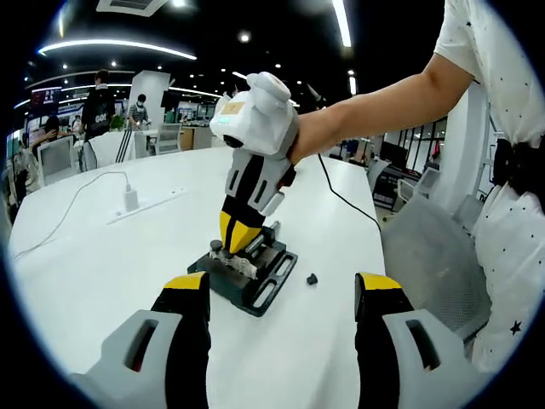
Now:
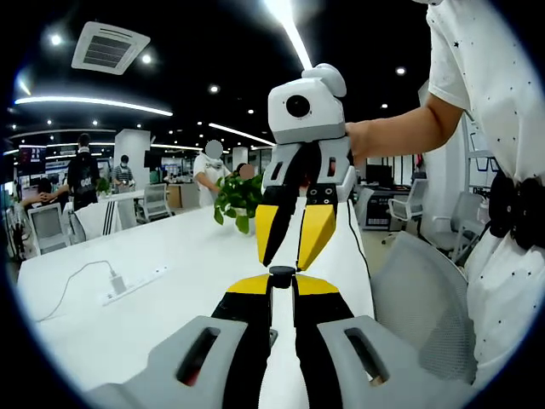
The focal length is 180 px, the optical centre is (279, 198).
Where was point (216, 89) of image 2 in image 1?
[247, 38]
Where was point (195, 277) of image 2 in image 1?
[213, 200]
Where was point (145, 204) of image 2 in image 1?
[157, 142]
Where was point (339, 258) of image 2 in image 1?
[352, 209]
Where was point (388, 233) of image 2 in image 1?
[390, 213]
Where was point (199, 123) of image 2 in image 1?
[223, 70]
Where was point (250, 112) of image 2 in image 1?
[277, 66]
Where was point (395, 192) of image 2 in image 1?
[406, 174]
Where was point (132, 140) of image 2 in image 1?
[150, 81]
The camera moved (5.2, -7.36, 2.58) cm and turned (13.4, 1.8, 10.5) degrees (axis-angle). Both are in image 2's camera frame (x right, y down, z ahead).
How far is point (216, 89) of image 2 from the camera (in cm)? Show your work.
In image 1: (247, 38)
Lens distortion: too large to triangulate
Estimated depth ~ 320.3 cm
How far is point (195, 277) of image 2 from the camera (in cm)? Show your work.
In image 1: (213, 200)
Lens distortion: too large to triangulate
Estimated depth ~ 45.1 cm
